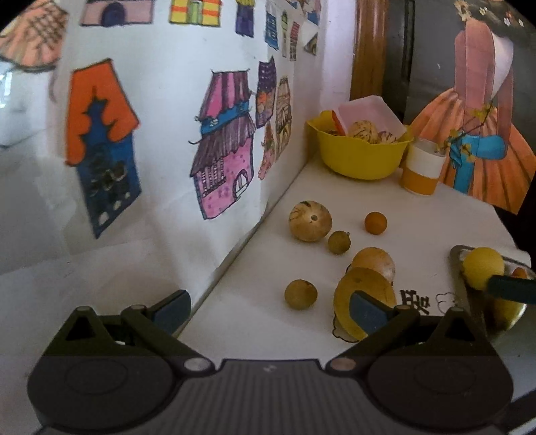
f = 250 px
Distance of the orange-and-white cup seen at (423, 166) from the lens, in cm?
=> Depth: 39.6 cm.
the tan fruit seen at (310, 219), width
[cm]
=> 5.2 cm or so.
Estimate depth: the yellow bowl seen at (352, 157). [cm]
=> 40.5 cm from the camera.
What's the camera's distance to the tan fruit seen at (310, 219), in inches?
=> That's 11.1 in.
